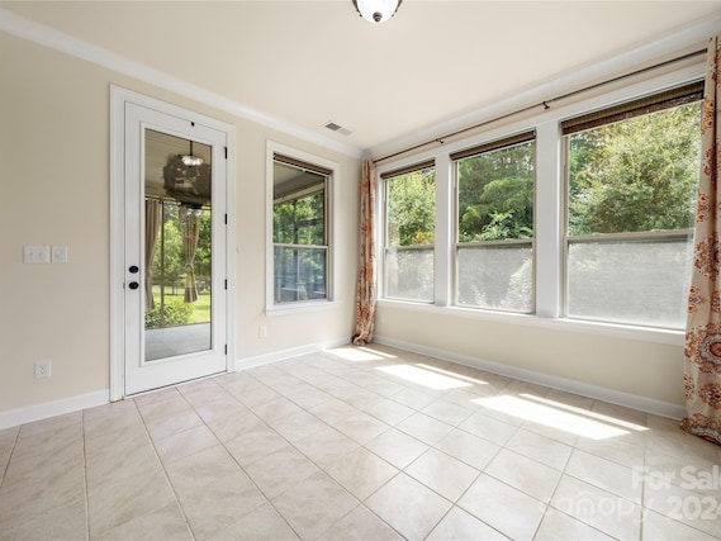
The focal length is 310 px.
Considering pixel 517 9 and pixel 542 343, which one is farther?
pixel 542 343

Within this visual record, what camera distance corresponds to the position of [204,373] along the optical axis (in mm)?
3061

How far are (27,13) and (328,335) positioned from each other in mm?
3821

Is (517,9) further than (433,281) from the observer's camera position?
No

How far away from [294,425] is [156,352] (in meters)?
1.52

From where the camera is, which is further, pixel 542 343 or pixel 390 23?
pixel 542 343

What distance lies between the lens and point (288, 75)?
273 centimetres

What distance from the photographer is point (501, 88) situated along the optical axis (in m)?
2.93

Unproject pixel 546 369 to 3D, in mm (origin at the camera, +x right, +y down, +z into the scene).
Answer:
(1735, 922, 2934)

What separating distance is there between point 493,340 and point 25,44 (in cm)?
455

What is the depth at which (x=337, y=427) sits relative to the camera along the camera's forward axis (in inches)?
86.2

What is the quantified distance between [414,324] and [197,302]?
2545 millimetres

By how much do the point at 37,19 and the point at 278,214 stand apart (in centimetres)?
227

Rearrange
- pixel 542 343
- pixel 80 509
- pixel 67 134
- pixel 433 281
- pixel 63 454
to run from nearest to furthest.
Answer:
pixel 80 509 → pixel 63 454 → pixel 67 134 → pixel 542 343 → pixel 433 281

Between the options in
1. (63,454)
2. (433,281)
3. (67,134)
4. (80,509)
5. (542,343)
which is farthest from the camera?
(433,281)

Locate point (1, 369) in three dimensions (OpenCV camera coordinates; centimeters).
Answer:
(-244, 67, 210)

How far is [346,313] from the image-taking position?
446 cm

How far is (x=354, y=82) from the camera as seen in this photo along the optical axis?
286 cm

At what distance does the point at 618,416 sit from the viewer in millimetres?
2358

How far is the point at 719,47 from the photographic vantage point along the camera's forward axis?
2077 millimetres

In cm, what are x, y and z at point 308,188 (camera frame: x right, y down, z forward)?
(-68, -107, 406)

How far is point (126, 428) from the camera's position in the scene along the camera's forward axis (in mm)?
2128

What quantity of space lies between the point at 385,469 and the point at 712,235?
2.60 metres
